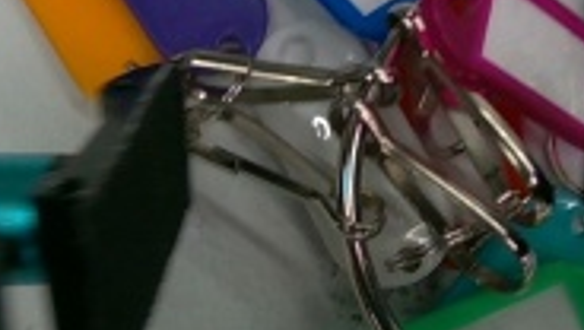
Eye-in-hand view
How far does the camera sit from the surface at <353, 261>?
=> I'd estimate 10.8 cm.
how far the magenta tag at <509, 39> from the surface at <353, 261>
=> Approximately 4.2 cm.
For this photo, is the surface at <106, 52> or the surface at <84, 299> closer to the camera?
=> It's the surface at <84, 299>.
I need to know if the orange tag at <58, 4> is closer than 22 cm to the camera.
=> yep
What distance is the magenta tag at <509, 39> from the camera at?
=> Roughly 10.4 cm.
